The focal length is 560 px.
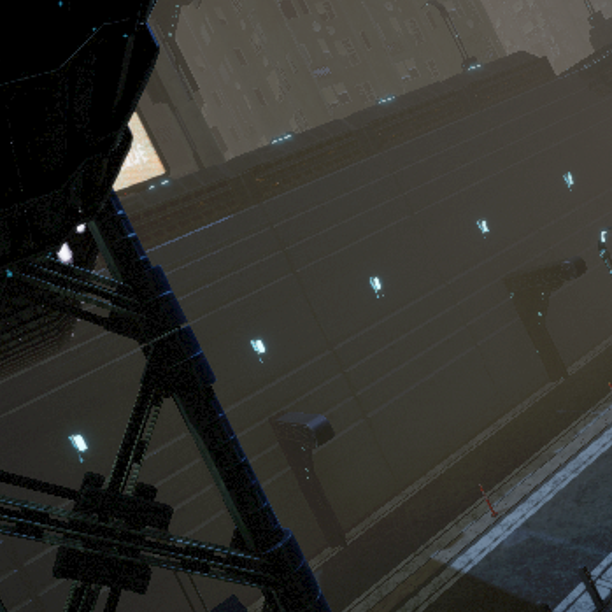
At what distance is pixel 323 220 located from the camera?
2145 centimetres

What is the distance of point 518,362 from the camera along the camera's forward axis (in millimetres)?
24580

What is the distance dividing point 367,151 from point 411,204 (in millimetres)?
2834

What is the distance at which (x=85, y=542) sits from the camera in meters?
4.93

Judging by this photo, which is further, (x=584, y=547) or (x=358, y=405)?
(x=358, y=405)

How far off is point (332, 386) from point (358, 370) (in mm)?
1246

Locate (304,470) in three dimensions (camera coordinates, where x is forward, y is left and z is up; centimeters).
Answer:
(1912, 11, -553)

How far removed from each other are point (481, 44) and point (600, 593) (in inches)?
1468

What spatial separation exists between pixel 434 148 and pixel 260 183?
26.5 feet

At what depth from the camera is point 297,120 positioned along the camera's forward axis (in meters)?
36.5

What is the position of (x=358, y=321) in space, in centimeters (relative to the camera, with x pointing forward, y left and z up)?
(2169, -196, -57)

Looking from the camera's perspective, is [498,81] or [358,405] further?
[498,81]

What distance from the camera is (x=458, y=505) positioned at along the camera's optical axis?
1854cm

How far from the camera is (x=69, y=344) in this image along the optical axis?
17.2 meters

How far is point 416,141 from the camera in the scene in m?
23.8

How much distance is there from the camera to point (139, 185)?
799 inches

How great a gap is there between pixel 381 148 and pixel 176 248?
1001 centimetres

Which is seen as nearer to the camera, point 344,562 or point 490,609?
point 490,609

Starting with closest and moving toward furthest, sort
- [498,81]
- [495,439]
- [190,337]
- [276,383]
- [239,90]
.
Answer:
[190,337]
[276,383]
[495,439]
[498,81]
[239,90]

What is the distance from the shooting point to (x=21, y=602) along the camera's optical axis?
15903 mm

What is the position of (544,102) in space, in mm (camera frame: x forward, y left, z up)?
(27312, -11367, 9801)

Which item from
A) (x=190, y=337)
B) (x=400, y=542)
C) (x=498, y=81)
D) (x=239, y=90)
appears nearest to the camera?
(x=190, y=337)

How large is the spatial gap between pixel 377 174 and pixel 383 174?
0.42m
